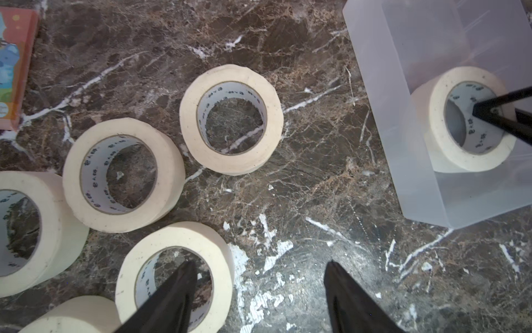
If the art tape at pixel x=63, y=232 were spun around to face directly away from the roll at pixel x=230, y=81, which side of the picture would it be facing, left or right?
Left.
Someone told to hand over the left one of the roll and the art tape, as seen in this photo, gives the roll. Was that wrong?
Yes.
